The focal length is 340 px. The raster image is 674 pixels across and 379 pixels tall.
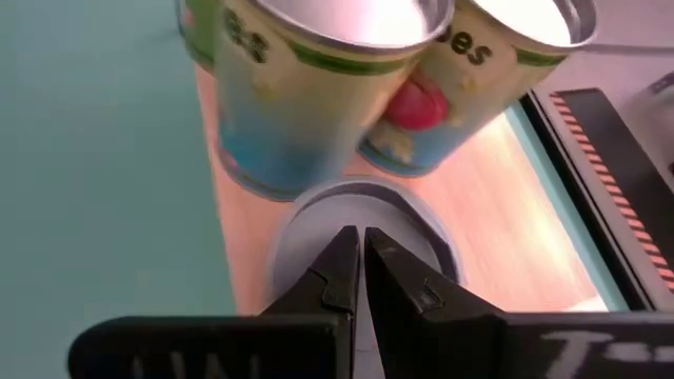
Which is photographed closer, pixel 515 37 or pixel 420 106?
pixel 515 37

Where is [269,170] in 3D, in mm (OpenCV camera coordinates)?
(-26, -7, 138)

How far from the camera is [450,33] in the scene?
112mm

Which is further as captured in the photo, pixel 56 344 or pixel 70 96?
pixel 70 96

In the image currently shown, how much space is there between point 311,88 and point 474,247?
0.138m

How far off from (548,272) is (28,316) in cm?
33.2

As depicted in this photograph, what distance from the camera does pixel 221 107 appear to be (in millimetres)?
127

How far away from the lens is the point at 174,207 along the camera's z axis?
28.7 cm

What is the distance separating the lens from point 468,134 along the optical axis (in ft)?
0.506

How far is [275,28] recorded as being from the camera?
8.0 cm

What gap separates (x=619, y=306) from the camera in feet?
1.257

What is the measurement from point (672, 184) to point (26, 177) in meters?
2.764

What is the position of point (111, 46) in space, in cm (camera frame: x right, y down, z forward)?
(-21.8, -13.7, 33.1)

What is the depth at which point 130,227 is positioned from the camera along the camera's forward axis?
0.271m

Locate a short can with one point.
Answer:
(363,227)

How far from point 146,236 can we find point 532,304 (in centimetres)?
27.1

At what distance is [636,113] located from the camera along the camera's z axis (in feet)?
7.074

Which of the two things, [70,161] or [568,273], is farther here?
[70,161]
